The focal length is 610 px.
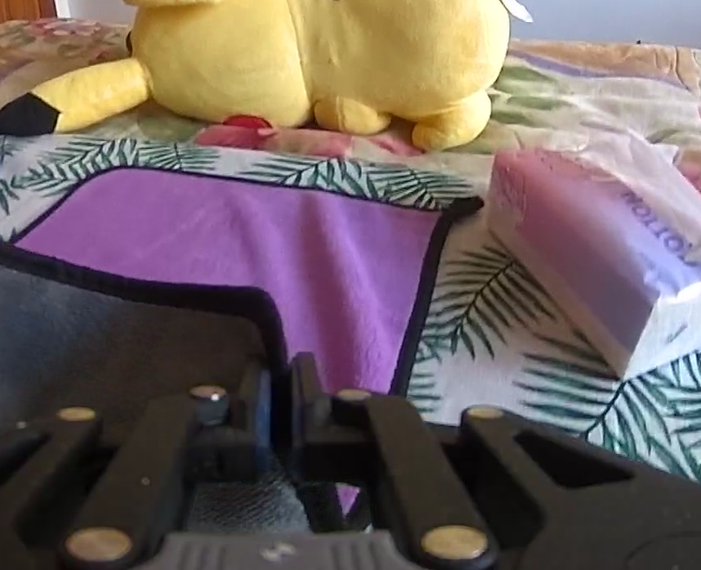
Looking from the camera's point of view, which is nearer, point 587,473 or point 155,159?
point 587,473

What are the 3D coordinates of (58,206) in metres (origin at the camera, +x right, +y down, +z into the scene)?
(-0.217, -0.056, 0.412)

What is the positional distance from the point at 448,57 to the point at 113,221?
1.023ft

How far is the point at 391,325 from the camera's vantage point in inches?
12.31

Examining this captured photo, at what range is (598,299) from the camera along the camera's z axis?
0.29 meters

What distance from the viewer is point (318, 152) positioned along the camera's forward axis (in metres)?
0.52

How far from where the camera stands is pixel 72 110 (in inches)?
20.63

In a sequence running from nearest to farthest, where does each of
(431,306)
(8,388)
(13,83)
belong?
(8,388) < (431,306) < (13,83)

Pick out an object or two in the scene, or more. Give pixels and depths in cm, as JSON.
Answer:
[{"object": "grey underside", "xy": [16, 335], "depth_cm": 17.0}]

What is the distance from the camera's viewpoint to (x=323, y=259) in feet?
1.16

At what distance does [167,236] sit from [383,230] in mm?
139

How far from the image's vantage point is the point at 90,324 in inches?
6.43

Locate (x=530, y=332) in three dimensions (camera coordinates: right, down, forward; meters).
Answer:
(0.098, 0.027, 0.318)

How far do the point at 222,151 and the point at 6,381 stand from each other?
342 mm

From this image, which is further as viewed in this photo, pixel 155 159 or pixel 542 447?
pixel 155 159

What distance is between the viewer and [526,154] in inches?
14.07

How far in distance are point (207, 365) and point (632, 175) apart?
0.27m

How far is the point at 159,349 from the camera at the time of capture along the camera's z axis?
0.16 m
